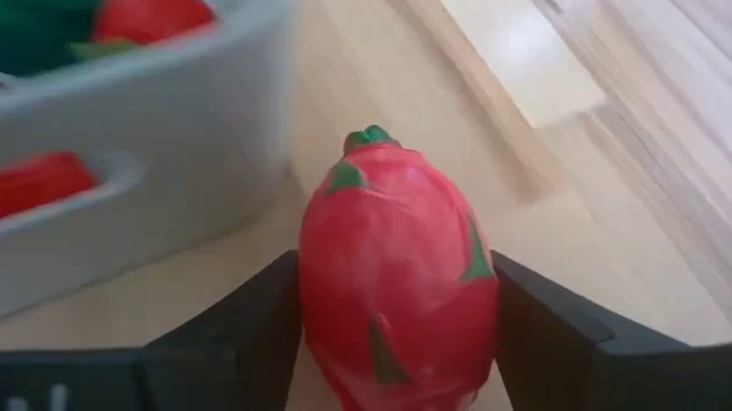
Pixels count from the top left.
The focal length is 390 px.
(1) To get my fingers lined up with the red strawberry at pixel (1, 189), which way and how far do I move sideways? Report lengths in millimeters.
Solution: 95 left
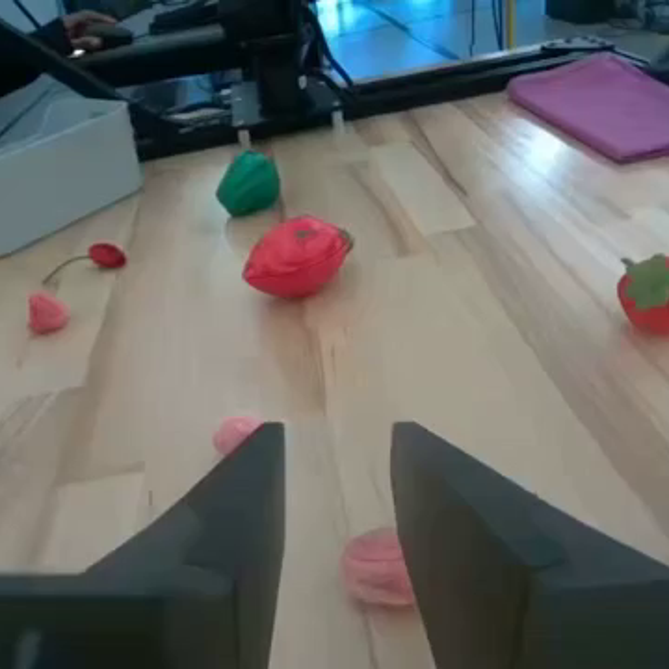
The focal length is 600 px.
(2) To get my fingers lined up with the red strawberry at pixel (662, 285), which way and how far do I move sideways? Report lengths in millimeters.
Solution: 169 right
